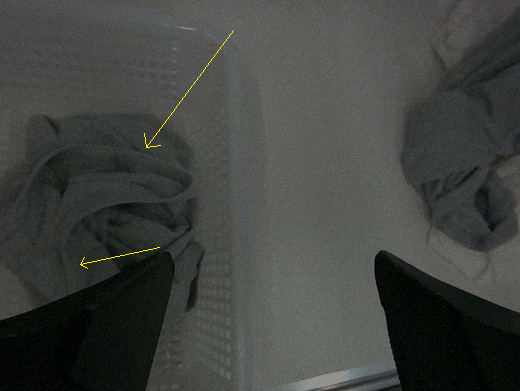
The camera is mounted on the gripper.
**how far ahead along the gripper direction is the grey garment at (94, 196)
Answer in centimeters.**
9.6

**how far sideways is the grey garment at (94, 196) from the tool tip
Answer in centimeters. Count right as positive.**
-13.3

